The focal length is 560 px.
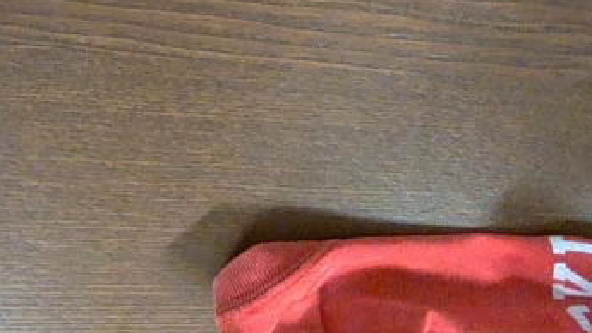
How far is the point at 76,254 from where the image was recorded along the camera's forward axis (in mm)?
238

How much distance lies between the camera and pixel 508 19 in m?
0.25

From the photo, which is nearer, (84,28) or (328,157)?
(84,28)

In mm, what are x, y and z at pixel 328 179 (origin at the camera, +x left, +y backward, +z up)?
(-14, -253, -6)

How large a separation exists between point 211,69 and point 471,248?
0.471ft

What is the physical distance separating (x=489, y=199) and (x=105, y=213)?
0.18 m

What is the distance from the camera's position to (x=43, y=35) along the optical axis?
0.712 feet

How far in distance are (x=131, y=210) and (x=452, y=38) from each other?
156 mm

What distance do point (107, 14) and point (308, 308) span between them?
0.15 metres

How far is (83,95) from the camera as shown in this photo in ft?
0.74

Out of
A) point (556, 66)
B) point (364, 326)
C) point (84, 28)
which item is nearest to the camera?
point (84, 28)

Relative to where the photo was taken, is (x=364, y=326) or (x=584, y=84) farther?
(x=584, y=84)

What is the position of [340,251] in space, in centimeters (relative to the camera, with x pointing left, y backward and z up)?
(-1.9, -24.6, -3.8)

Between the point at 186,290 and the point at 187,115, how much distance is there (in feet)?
0.27

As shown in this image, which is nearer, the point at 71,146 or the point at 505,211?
the point at 71,146

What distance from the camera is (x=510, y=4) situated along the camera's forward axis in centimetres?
25.1

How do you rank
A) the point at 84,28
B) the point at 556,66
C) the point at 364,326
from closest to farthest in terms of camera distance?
the point at 84,28 → the point at 364,326 → the point at 556,66

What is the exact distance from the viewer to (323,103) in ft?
0.80

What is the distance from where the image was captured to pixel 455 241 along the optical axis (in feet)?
0.86

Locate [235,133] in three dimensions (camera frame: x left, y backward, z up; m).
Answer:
(0.026, -0.240, 0.014)

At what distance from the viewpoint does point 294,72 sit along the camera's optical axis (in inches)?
9.44

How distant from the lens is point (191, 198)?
24.3 cm
